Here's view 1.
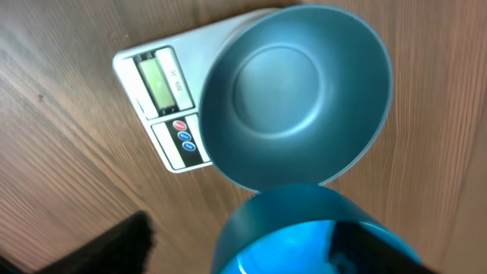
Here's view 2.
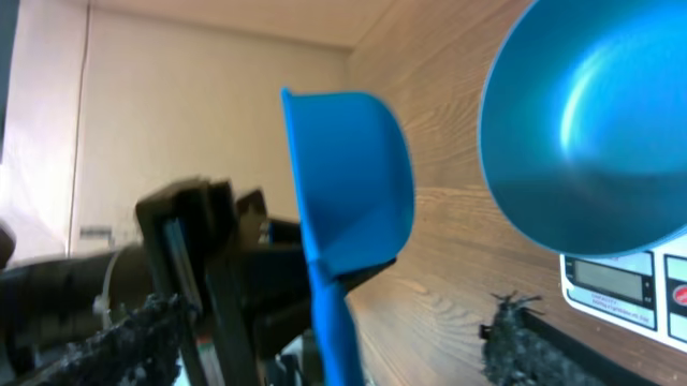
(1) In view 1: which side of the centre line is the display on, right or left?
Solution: left
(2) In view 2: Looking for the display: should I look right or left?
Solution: right
